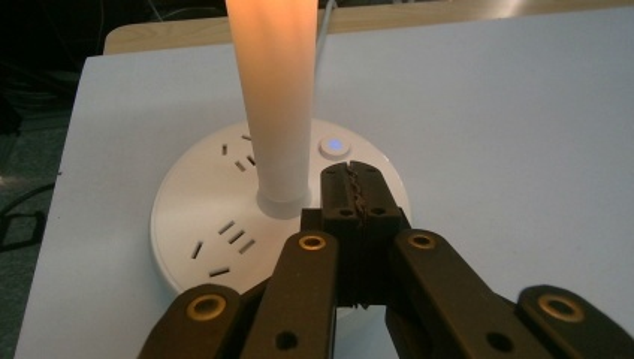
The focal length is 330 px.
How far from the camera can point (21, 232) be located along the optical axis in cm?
94.6

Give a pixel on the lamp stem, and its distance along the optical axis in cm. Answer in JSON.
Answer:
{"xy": [274, 96], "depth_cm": 9.4}

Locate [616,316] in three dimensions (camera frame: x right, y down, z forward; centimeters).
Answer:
(14.2, 6.5, 15.3)

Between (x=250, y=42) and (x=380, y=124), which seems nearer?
(x=250, y=42)

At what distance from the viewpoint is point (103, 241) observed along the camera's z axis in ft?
0.547

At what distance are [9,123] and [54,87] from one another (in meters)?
0.202

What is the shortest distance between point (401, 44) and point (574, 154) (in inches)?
6.63

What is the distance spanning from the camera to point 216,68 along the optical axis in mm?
266

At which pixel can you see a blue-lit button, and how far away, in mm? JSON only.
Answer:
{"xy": [335, 144], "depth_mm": 170}

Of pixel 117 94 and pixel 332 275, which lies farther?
pixel 117 94

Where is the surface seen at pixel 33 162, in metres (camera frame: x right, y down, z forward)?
(-0.976, -0.060, 1.108)

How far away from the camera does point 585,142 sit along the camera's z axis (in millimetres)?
229

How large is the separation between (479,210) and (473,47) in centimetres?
19.3

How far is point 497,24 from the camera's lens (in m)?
0.337

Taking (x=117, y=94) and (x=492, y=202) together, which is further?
(x=117, y=94)

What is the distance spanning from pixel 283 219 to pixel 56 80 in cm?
147.4

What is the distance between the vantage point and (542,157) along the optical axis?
0.217m

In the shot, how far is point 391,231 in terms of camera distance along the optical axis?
77 mm

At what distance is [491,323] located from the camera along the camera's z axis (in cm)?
4.9
